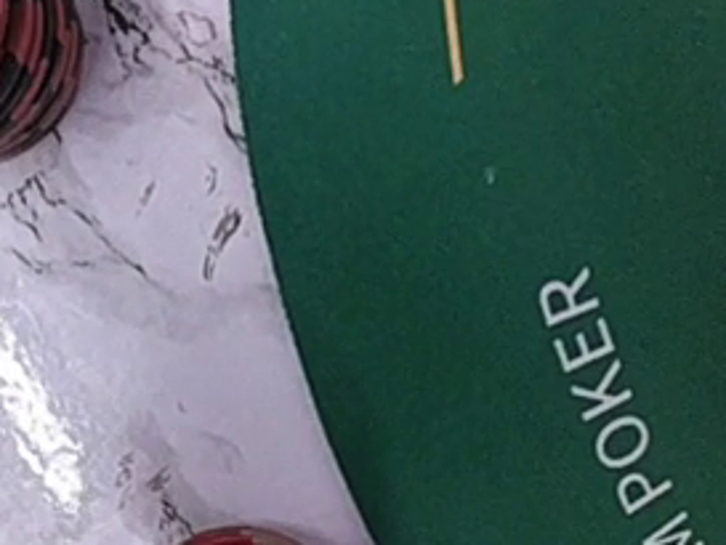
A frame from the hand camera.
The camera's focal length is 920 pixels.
Query: Not the pixel distance, the real one: how far is the surface at (620, 115) from the surface at (216, 115) (centimetres)? Round it. Number only.
Result: 7
Query: How far is the surface at (714, 27) from me, looking through this camera (centimetres)? Round it. Number only.
Result: 16
Query: Please tell me the depth of the surface at (578, 128) as seen from the camera. (in centimetres) Round it. Number only.
Result: 16
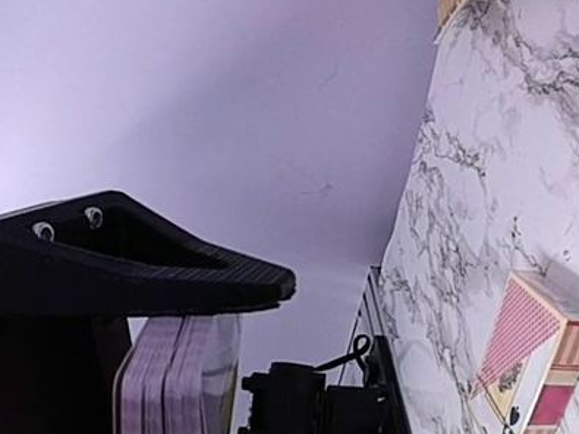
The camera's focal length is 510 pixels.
Query: Not the pixel distance, the real one: how far is the surface at (249, 222) from the surface at (507, 65) (centimetres)? Round it. Number only.
Result: 38
Query: How far is the surface at (249, 148) from me, looking through this camera (centimetres)? Round it. Number only.
Result: 58
Query: Please tell me the depth of the surface at (198, 392) as seen from the camera. (in centimetres) Round it. Number only.
Result: 8
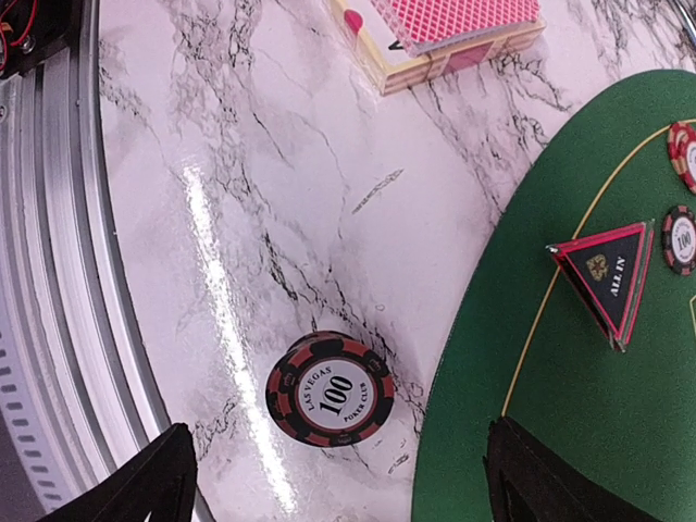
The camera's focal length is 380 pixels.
Query: Not the pixel distance, the real one: how far is the surface at (122, 448) from the surface at (47, 239) (centimetres)? Round it. Number only.
Result: 12
Query: How far is the surface at (116, 338) from me, looking through this camera (centimetres)? Round it. Number only.
Result: 16
Query: Please tell me the depth of the surface at (197, 355) as seen from the camera. (in centimetres) Round it. Number only.
Result: 15
